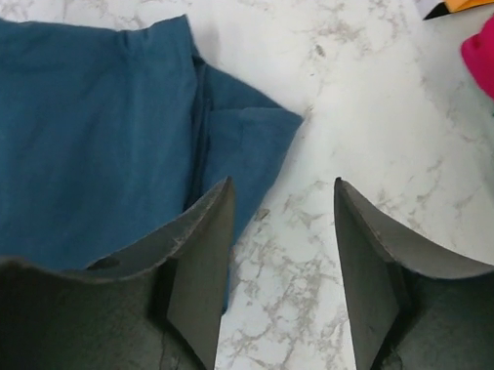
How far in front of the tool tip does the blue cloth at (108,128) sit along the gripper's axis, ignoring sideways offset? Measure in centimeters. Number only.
12.3
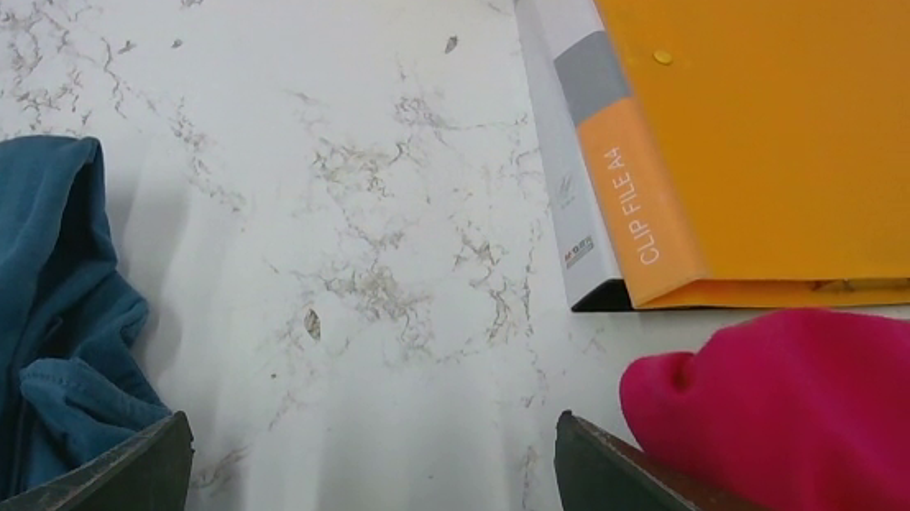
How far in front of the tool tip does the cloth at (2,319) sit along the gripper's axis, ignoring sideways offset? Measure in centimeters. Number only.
4.8
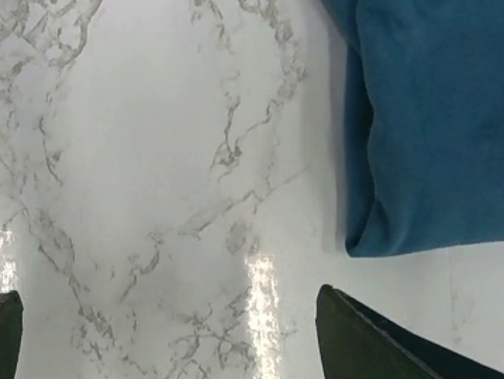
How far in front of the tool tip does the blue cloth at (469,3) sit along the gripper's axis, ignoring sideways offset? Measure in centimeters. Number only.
9.3
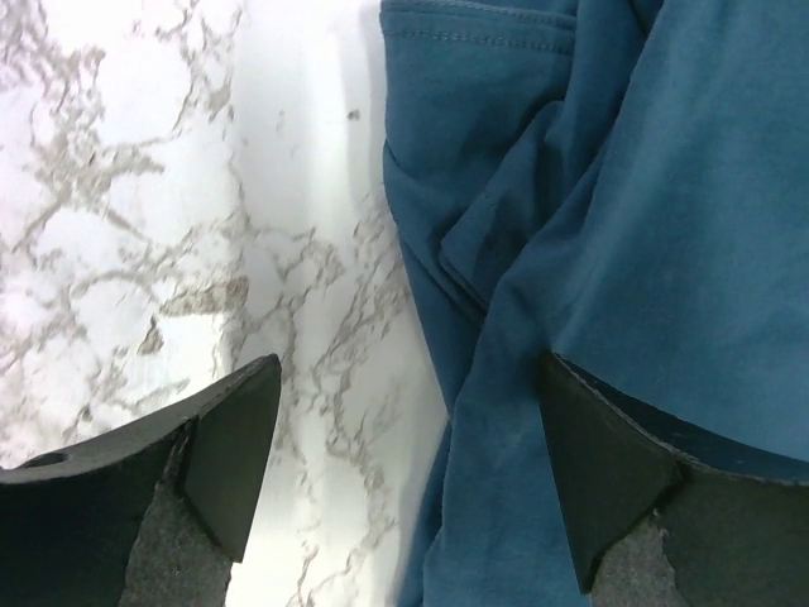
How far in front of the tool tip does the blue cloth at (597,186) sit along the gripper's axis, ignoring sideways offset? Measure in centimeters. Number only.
3.0
